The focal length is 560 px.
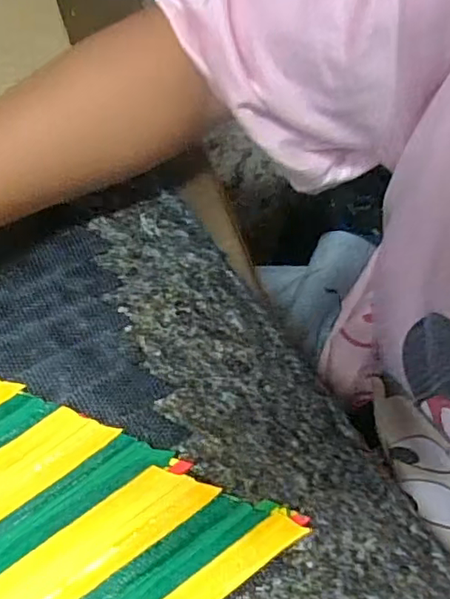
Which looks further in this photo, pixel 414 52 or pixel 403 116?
pixel 403 116

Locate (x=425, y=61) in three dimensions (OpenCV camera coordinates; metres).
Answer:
(0.079, -0.097, 0.250)

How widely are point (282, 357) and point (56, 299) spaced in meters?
0.132

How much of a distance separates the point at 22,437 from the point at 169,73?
0.646 feet

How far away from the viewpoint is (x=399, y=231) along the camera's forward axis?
0.311m

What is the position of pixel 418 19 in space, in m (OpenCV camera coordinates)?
(0.072, -0.107, 0.236)

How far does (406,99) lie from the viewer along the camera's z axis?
27.0cm

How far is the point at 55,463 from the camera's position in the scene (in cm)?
27.1

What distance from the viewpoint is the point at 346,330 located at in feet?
1.504

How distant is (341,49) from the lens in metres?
0.251

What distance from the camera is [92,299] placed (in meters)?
0.318

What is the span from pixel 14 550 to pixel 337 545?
0.504 feet

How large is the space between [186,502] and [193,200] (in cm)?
18.6

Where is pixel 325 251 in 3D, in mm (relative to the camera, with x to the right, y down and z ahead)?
(77, -37, 480)

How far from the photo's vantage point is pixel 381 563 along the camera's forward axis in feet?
0.900

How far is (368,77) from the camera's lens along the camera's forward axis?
10.26 inches

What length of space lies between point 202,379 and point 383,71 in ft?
0.552

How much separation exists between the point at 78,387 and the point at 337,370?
0.238m

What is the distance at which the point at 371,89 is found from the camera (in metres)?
0.267
